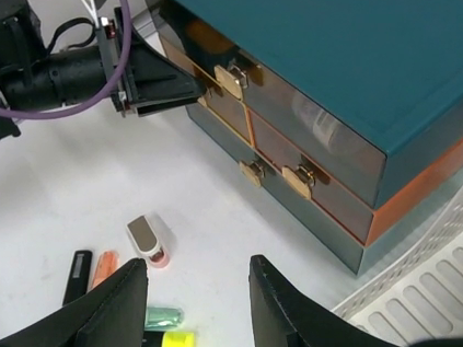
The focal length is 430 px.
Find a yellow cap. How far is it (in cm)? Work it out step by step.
Pixel: (178, 343)
Opposite edges: (162, 344), (194, 344)
Size in the image = 194 − 162 = 32 px
Physical size ≈ 3.4 cm
Distance = focal length × physical size / size in the image = 430 × 3.4 / 32 = 45.7 cm
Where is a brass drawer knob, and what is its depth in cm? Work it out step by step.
Pixel: (300, 178)
Opposite edges: (298, 165), (298, 194)
Size in the image = 194 − 165 = 29 px
Physical size ≈ 2.7 cm
Distance = focal length × physical size / size in the image = 430 × 2.7 / 29 = 40.0 cm
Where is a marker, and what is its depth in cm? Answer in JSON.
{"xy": [78, 278], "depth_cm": 52.7}
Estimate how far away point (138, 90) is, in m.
0.452
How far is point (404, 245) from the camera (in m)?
0.477
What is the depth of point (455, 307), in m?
0.434
